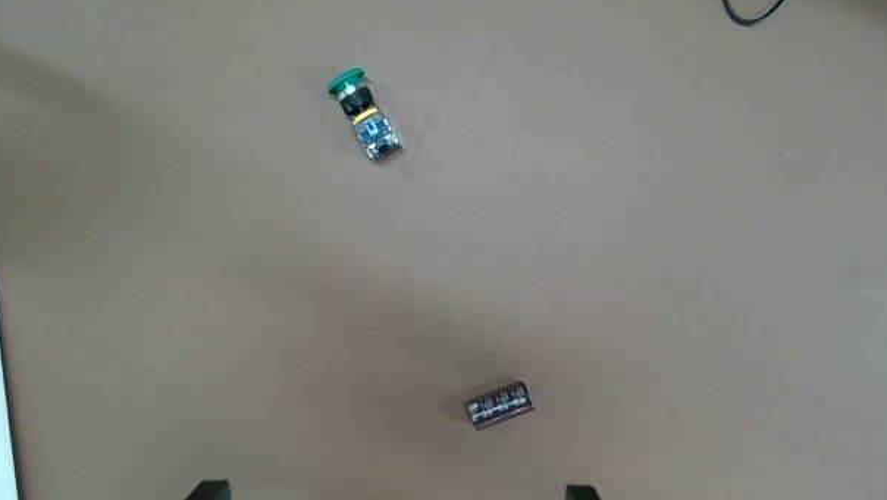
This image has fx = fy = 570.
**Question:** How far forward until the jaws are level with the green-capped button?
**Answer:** About 37.0 cm.

